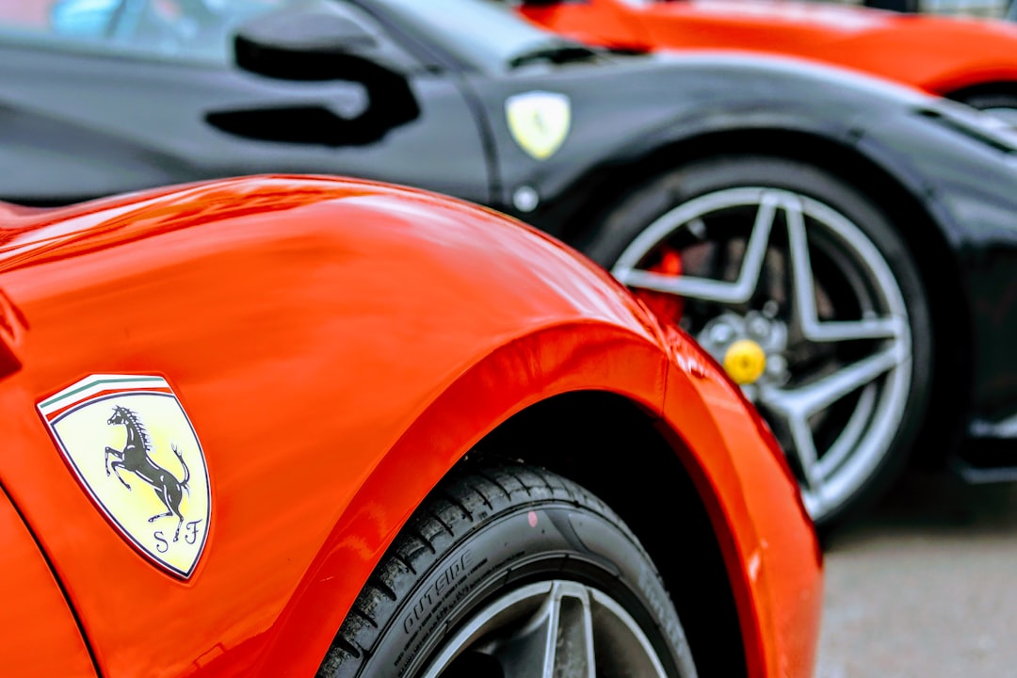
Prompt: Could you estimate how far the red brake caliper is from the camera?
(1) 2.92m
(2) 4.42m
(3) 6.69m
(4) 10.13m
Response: 1

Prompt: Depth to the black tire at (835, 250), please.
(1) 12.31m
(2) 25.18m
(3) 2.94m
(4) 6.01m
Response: 3

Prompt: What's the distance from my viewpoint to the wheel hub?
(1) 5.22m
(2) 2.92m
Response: 2

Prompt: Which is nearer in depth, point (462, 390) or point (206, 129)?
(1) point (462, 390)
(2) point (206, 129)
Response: 1

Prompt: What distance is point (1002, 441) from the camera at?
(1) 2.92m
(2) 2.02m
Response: 1

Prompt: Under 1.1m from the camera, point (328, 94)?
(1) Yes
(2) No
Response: 2

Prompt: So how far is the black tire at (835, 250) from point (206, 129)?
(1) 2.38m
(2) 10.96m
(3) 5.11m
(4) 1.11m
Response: 4

